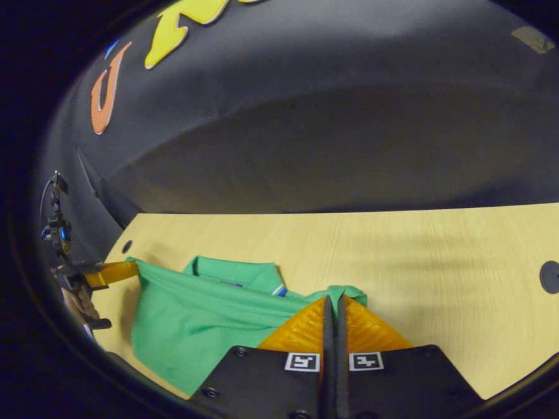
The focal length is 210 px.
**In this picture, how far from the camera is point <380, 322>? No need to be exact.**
3 in

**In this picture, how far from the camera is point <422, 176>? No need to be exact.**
7 in

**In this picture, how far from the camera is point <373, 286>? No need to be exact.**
7 in

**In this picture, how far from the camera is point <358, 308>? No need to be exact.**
4 in

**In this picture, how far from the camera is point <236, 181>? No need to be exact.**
12 in

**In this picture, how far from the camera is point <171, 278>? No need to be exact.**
10 in

